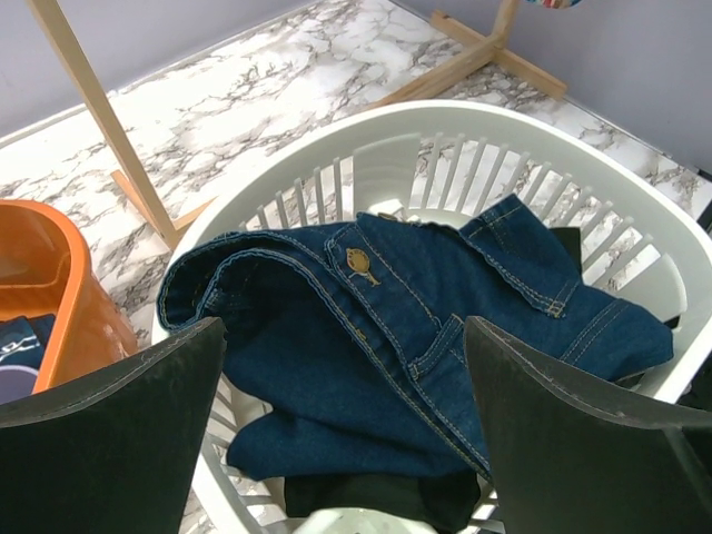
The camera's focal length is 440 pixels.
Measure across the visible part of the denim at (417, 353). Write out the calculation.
True size: about 17.9 cm
Edges: (402, 222), (432, 475)
Apparent size = sqrt((432 - 402)^2 + (475 - 222)^2) = 255 px
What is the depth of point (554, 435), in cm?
8.0
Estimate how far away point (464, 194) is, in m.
0.48
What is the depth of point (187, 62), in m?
0.67
